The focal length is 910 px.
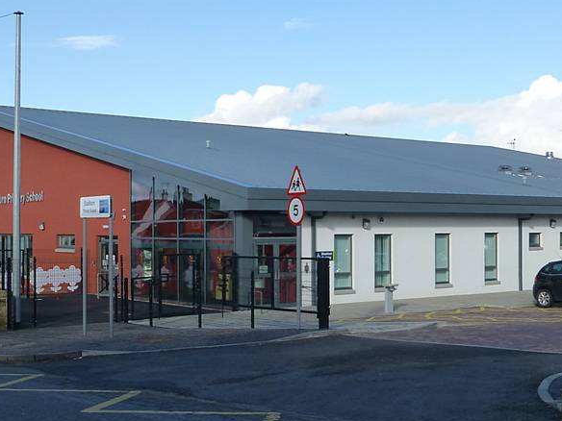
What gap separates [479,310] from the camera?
24890 millimetres

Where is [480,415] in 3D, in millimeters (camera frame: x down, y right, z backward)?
(2333, 2268, -10316)

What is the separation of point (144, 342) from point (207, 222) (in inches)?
331

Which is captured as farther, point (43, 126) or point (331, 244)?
point (43, 126)

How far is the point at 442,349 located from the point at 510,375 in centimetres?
325

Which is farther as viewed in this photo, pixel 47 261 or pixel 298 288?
pixel 47 261

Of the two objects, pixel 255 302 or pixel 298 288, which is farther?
pixel 255 302

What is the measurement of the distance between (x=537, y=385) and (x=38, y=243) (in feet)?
86.4

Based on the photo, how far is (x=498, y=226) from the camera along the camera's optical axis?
31.9 meters

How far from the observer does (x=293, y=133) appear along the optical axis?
141ft

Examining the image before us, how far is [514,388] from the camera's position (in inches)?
472

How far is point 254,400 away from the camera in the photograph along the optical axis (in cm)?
1172

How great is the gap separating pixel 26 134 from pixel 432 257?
15.9m

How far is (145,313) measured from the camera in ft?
80.9

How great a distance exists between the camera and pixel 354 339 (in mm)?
18292

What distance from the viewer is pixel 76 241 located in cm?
3261

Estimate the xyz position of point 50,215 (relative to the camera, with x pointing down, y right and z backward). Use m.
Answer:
(0.20, -8.58, -34.17)

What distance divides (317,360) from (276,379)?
6.37ft

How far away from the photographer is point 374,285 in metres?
28.3

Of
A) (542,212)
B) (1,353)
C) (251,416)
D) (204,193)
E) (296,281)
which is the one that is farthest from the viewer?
(542,212)

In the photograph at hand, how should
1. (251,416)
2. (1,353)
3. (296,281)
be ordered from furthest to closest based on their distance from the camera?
(296,281)
(1,353)
(251,416)

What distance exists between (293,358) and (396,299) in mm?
13427

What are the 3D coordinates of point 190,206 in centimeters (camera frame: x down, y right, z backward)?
(-13, -271, -2723)
